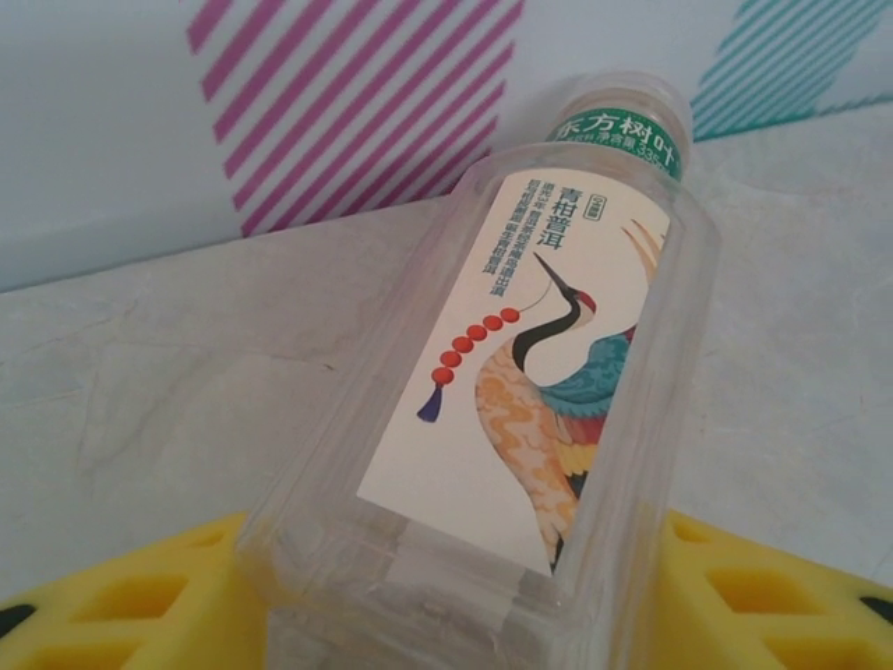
### Estimate the label at [484, 457]'s real width, not how big it looks in the image. Measure in cm. Number only.
2.9

### Next, the distance between the label at [484, 457] and the bottle at [466, 522]. Measure in cm. Number only.
1.0

